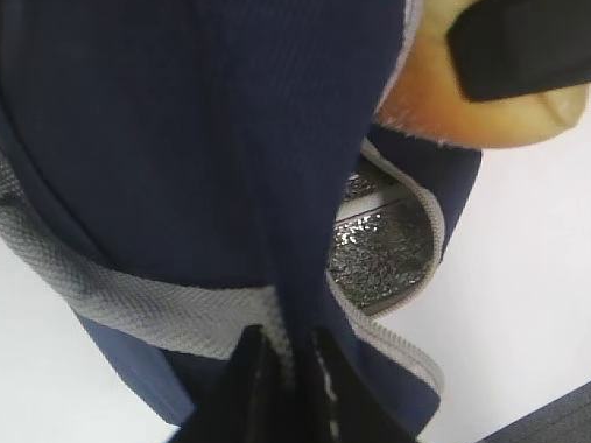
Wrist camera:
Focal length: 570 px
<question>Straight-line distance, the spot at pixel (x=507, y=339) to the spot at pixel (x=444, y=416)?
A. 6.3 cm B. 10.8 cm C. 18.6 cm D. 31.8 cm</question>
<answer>A</answer>
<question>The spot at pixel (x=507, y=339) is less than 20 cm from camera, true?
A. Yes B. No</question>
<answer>B</answer>
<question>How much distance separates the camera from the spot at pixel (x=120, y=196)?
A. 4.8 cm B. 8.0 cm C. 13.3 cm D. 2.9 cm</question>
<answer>C</answer>
